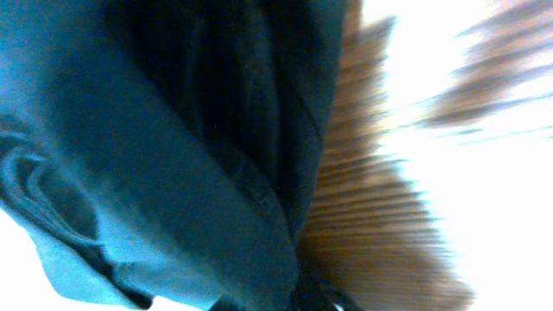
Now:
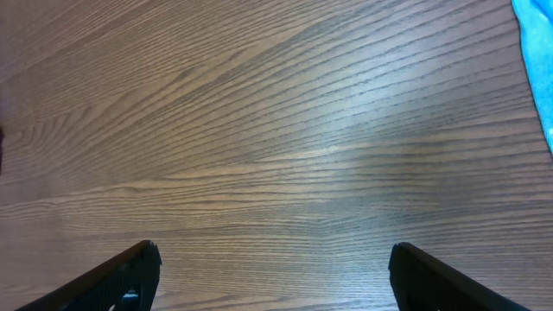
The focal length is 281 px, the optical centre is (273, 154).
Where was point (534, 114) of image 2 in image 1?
out of view
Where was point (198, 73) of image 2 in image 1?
out of view
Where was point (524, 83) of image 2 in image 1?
out of view
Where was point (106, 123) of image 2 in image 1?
out of view
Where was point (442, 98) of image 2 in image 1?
out of view
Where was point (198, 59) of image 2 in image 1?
out of view
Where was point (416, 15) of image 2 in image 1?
out of view
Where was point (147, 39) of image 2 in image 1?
out of view
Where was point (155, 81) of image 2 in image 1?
out of view
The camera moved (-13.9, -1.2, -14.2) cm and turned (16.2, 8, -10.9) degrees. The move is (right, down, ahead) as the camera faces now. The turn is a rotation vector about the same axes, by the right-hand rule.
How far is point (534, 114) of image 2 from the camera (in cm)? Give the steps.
Match in image 1: out of view, so can't triangulate
Estimated depth ~ 21.4 cm
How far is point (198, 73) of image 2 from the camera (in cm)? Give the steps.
Match in image 1: out of view, so can't triangulate
Estimated depth ~ 32.4 cm
